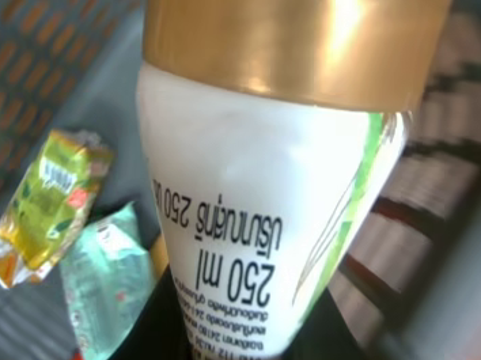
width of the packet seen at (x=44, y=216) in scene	0.067 meters
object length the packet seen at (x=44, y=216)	0.141 meters
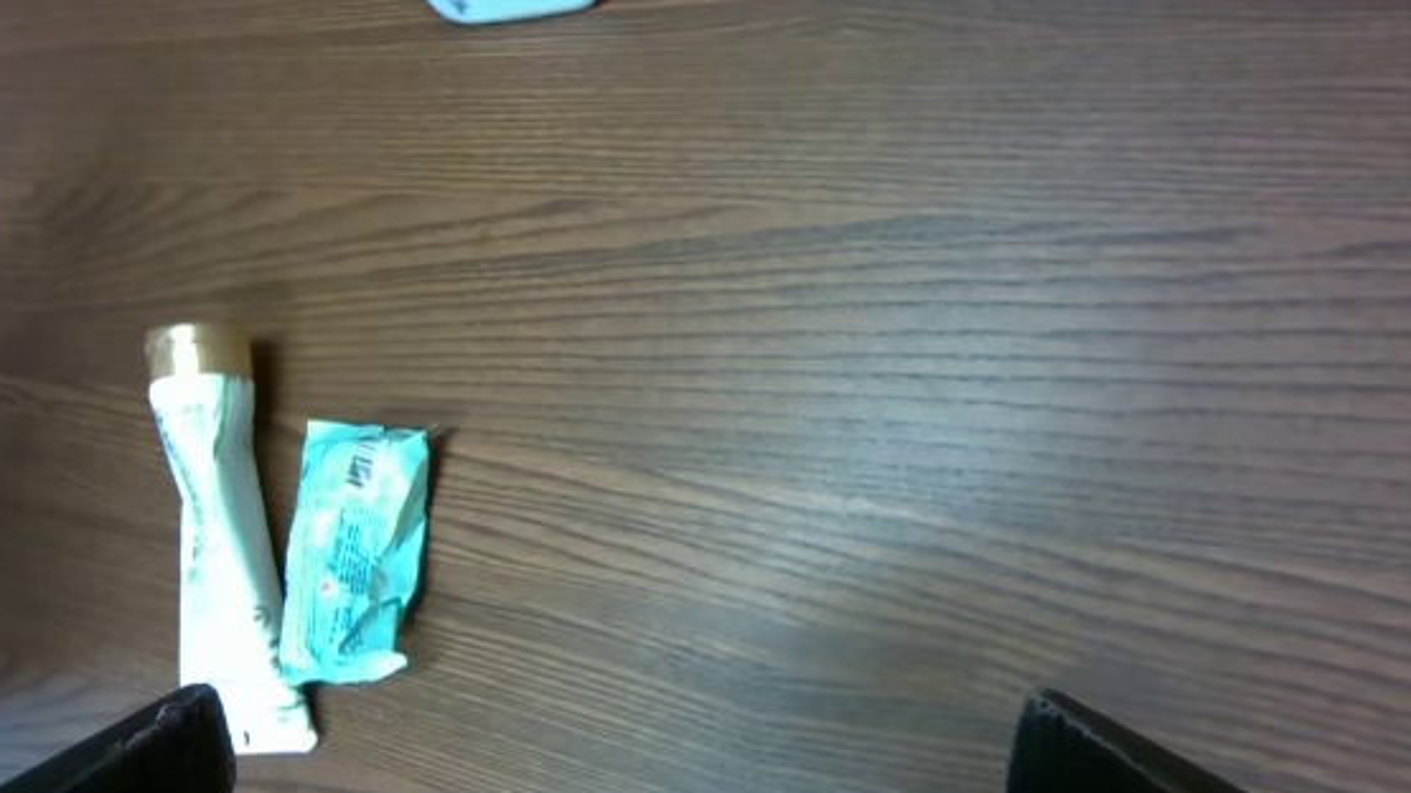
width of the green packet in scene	0.058 meters
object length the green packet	0.118 meters
